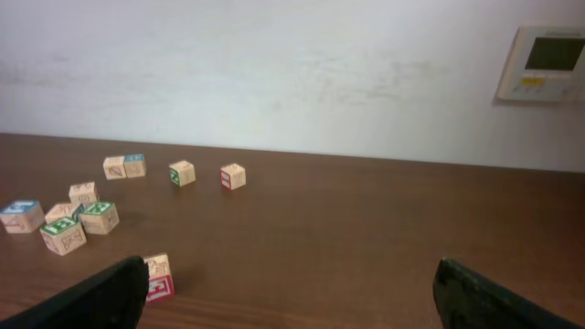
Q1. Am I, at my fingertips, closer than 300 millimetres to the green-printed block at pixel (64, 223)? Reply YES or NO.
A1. NO

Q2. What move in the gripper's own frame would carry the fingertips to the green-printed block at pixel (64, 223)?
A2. 274 millimetres to the left, 142 millimetres down, 219 millimetres forward

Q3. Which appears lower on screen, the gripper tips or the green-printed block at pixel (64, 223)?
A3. the gripper tips

